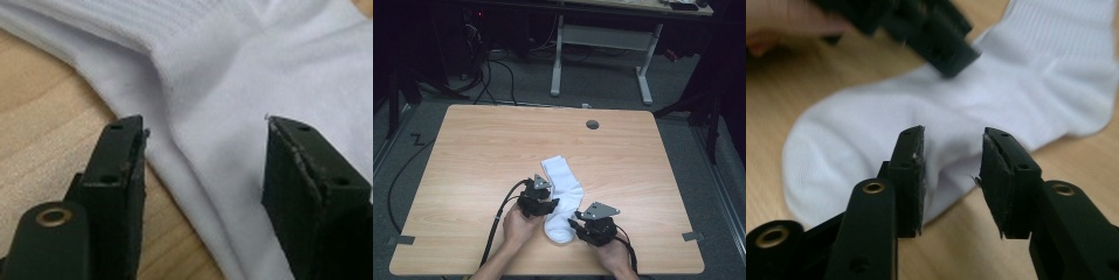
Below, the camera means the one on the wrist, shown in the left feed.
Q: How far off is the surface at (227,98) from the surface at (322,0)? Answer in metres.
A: 0.055 metres
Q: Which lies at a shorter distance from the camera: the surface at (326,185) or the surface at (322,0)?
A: The surface at (326,185)
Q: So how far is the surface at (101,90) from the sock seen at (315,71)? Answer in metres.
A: 0.061 metres
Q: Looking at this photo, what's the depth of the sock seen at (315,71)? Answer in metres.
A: 0.119 metres
